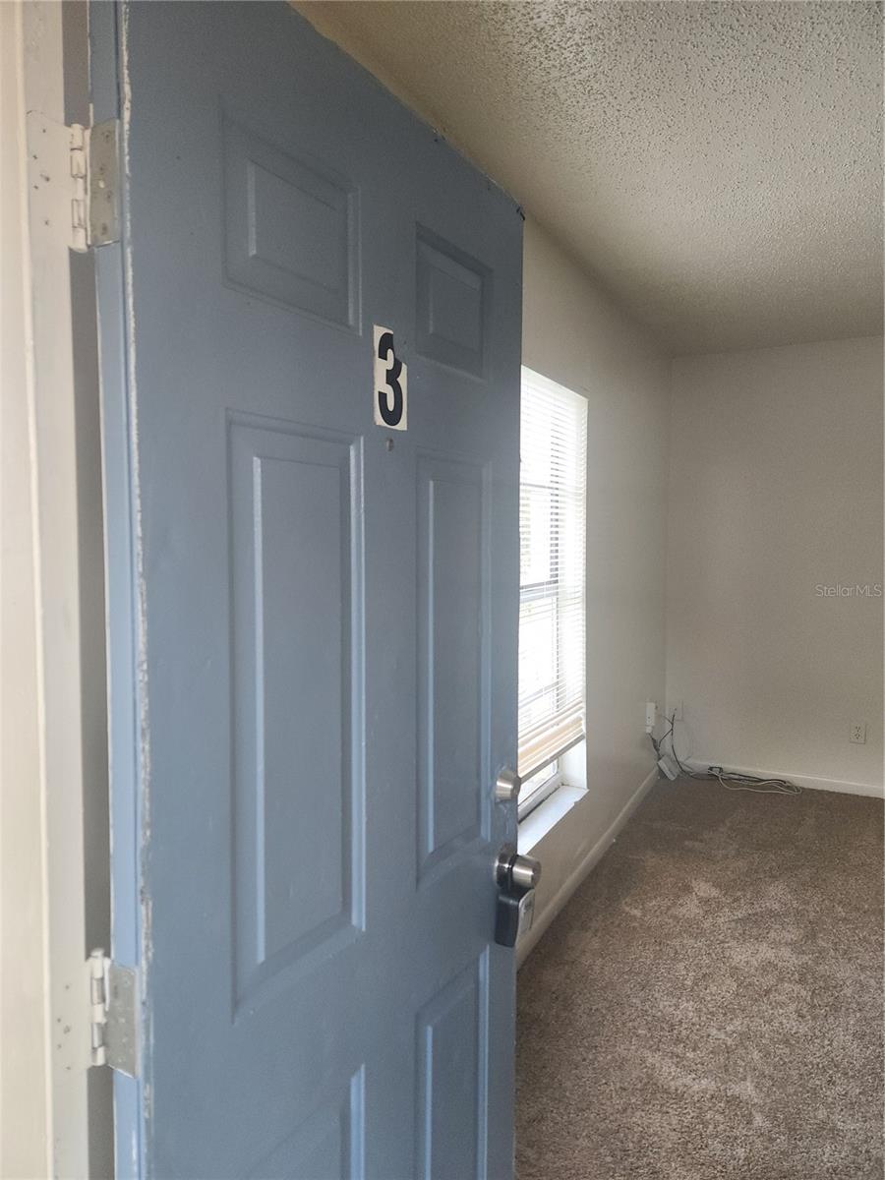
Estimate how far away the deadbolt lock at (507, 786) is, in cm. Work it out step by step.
Endpoints: (507, 769), (507, 802)
True span: about 5.7 cm
Apparent span = 802 - 769 = 33 px
Focal length: about 780 px
Depth = focal length * true span / apparent span = 780 * 5.7 / 33 = 134.7 cm
